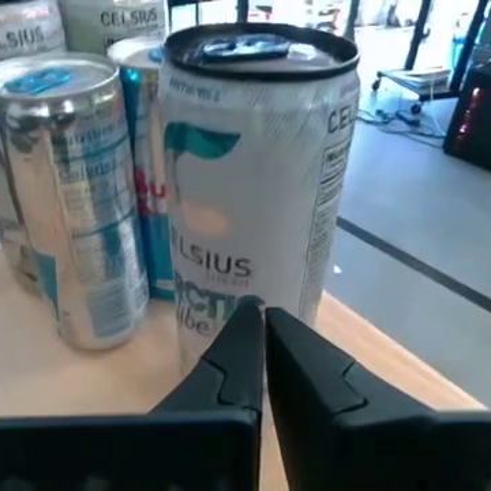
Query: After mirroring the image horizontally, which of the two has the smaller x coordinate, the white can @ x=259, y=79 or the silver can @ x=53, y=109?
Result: The white can
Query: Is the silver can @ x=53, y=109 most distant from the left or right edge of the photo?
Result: Right
